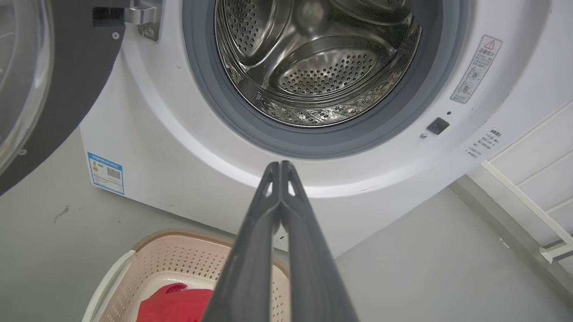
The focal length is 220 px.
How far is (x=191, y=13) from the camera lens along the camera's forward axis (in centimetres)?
25.5

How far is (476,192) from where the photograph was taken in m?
1.489

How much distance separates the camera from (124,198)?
50.6cm

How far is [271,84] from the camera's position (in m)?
0.704

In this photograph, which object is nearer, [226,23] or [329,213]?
[329,213]

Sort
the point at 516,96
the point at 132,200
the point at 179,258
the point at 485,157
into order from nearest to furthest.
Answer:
the point at 516,96, the point at 485,157, the point at 179,258, the point at 132,200

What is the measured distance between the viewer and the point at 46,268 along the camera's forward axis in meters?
0.372

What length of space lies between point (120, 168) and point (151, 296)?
0.245m

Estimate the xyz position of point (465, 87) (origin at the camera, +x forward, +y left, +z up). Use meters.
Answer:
(0.275, -0.234, 0.088)

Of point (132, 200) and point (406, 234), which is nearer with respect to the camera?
point (132, 200)

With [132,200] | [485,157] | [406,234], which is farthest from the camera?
[406,234]

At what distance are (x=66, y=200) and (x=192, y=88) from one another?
16.34 inches

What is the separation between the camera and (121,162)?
16.18 inches

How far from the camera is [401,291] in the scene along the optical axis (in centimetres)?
68.5

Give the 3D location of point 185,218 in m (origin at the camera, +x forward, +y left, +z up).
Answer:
(0.533, 0.244, -0.153)

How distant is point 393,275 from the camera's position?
717 mm

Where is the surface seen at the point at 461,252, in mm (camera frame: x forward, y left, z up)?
(983, -819, -451)

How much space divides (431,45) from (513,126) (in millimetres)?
159

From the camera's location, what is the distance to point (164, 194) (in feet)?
1.521

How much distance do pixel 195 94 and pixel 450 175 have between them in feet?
1.377

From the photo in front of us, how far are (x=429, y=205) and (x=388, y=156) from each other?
99.3 cm

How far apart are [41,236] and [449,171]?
2.456ft
